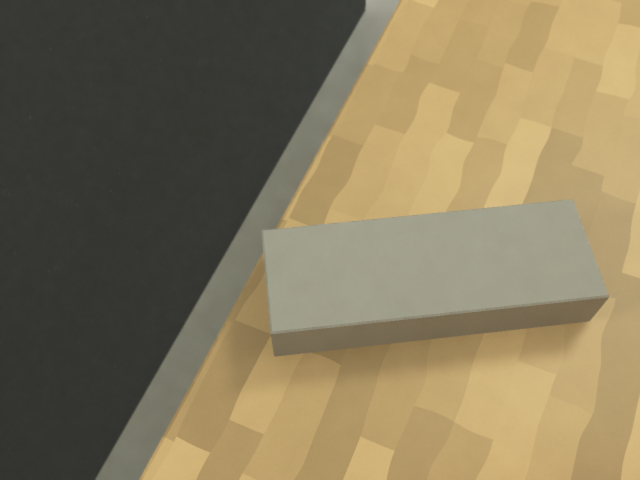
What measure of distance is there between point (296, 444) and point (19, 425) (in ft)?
2.108

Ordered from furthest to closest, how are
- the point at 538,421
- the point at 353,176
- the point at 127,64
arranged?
the point at 127,64, the point at 353,176, the point at 538,421

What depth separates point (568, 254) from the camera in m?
0.353

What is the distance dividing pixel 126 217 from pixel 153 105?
15.3 cm

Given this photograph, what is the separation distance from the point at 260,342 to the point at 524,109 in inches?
8.95

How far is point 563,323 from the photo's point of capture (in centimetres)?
36.4

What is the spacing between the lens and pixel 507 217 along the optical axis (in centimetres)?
36.4

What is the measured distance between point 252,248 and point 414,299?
103.7cm

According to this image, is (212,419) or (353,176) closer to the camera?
(212,419)

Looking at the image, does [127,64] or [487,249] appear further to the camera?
[127,64]

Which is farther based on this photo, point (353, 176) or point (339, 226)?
point (353, 176)

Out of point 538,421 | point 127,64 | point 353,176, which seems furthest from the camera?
point 127,64

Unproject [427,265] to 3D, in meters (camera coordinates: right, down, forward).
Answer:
(0.054, 0.013, 0.349)

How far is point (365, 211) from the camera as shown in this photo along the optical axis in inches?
15.86

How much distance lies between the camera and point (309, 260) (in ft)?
1.150

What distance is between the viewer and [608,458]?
0.331 metres

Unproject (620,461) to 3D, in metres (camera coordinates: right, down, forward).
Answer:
(0.143, 0.105, 0.330)

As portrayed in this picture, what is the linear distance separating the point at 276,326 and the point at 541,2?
1.054ft

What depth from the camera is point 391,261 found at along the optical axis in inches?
13.80

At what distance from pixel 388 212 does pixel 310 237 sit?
0.213 ft

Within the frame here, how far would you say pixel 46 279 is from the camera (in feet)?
2.611

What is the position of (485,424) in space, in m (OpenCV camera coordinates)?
(0.081, 0.090, 0.339)

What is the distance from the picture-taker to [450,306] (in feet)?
1.108
